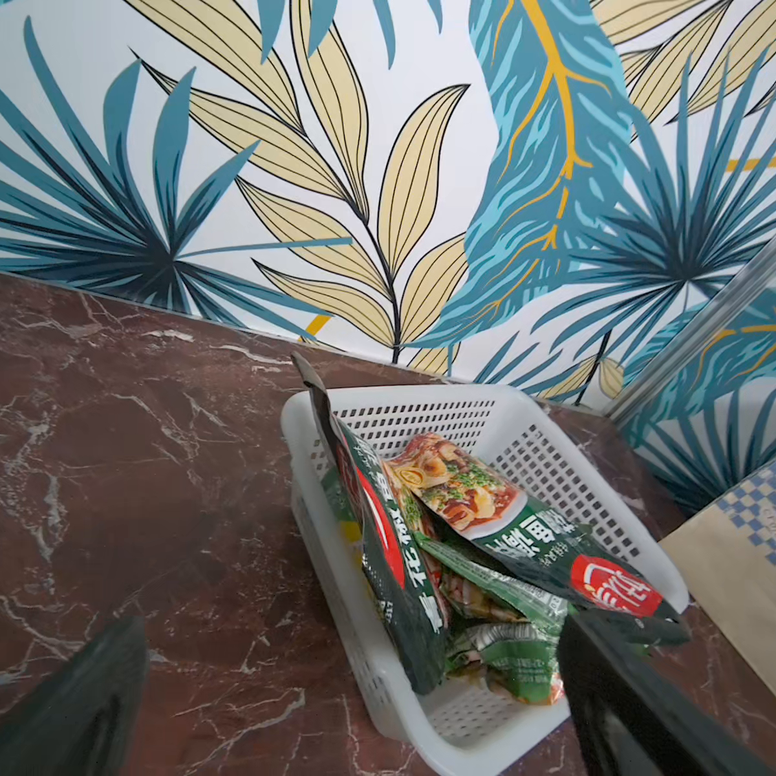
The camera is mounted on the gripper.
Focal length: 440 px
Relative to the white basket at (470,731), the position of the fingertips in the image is higher.
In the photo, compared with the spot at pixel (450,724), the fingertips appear higher.
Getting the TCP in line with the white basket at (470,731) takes 3 inches to the right and 8 inches down.
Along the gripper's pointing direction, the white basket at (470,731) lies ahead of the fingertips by 3 inches.
